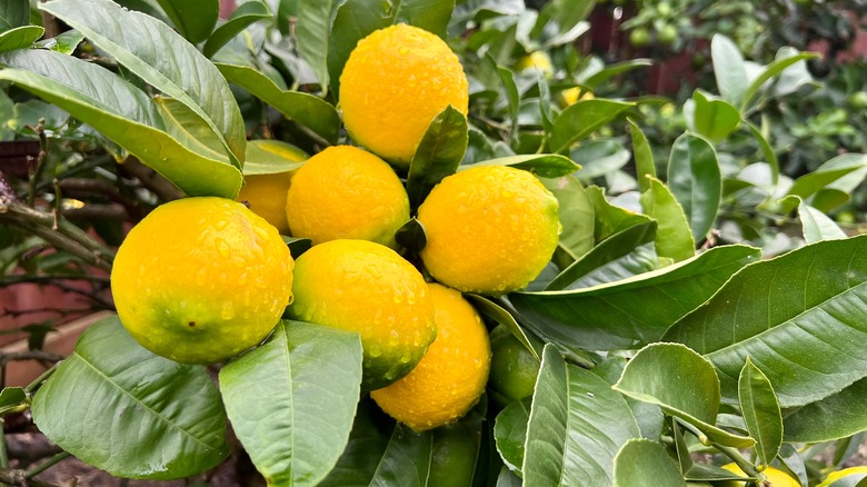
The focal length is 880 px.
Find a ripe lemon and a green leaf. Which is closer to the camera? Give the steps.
Ripe lemon: at (202, 279), depth: about 28.7 cm
Green leaf: at (629, 301), depth: about 36.2 cm
Comparison: 28.7 < 36.2
Answer: ripe lemon
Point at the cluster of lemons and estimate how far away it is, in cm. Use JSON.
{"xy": [355, 245], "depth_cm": 32.9}
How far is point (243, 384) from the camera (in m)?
0.28
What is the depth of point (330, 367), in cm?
28.6
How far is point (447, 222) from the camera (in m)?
0.35
